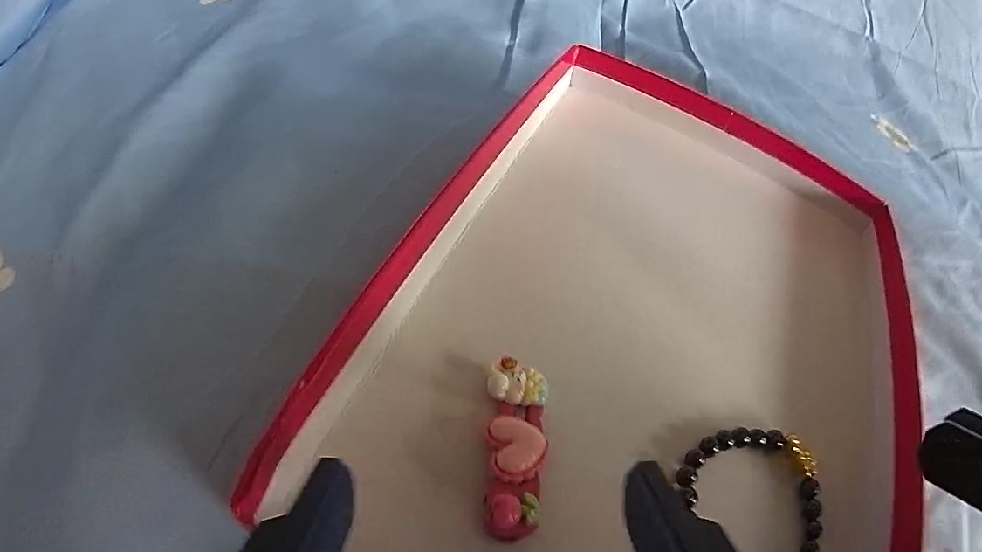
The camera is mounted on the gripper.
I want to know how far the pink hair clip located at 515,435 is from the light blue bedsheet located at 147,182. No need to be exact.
22 cm
